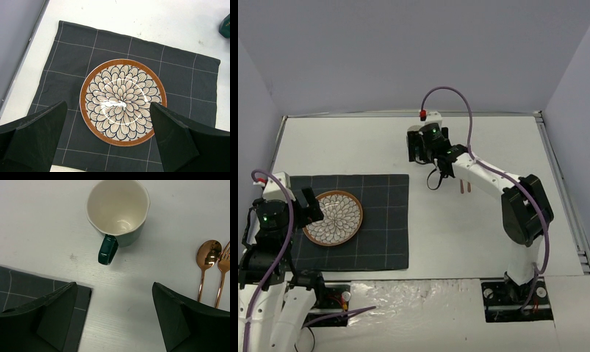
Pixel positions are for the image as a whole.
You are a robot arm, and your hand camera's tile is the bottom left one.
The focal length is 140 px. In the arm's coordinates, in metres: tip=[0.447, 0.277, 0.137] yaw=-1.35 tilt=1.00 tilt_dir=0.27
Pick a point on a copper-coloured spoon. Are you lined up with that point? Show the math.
Copper-coloured spoon: pixel (207, 257)
Where the gripper would land if it went straight down: (120, 285)
Error right in the image ≈ 0.158 m
Error up in the image ≈ 0.050 m
Image right, in the arm's axes = (cos(yaw), sin(yaw)) = (cos(-1.35), sin(-1.35)) = (0.219, -0.976)
Image up, in the arm's axes = (-sin(yaw), cos(yaw)) = (0.976, 0.219)
Move = error right × image right + error up × image up = 0.158 × (0.219, -0.976) + 0.050 × (0.976, 0.219) = (0.083, -0.143) m
Goal = tip + move = (0.447, 0.277) + (0.083, -0.143) = (0.530, 0.134) m
Distance to move = √(0.083² + (-0.143)²) = 0.165 m
Lined up (within 0.02 m)? 0.165 ≥ 0.02, so no
